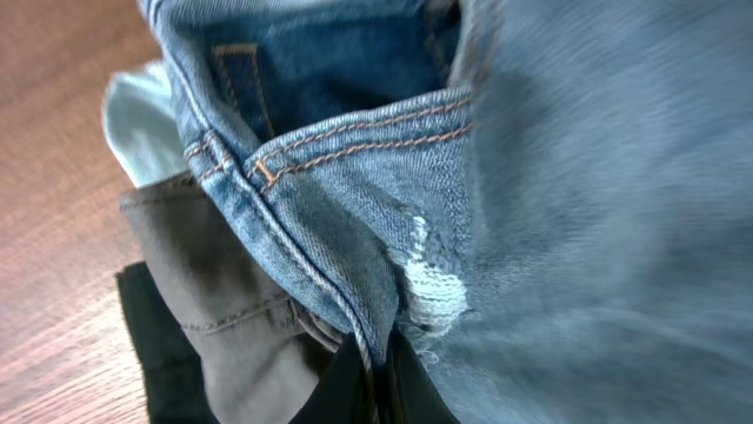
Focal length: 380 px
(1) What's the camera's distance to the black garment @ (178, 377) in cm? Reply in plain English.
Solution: Its depth is about 13.1 centimeters.
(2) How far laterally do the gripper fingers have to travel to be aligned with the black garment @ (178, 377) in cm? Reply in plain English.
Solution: Just about 6.7 centimeters to the left.
